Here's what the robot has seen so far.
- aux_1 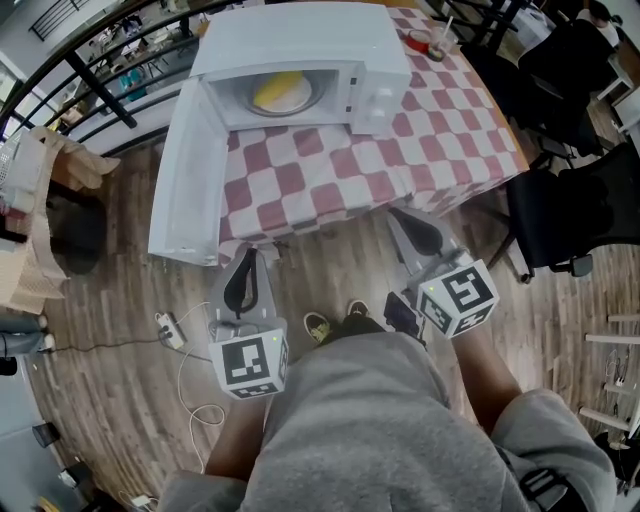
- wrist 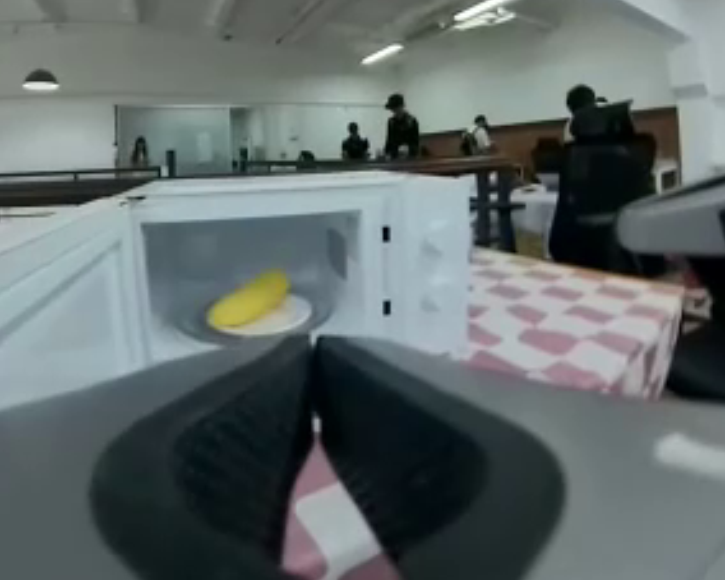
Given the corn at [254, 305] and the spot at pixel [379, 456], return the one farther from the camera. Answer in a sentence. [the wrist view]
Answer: Ranking the corn at [254, 305] and the spot at pixel [379, 456] by depth, the farther comes out as the corn at [254, 305].
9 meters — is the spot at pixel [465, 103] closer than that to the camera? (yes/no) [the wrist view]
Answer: yes
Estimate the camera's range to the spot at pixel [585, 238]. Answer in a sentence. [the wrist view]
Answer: Relative to the camera, the spot at pixel [585, 238] sits at a depth of 1.52 meters.
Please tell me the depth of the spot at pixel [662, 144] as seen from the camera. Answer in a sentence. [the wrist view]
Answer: The picture puts the spot at pixel [662, 144] at a depth of 3.74 meters.
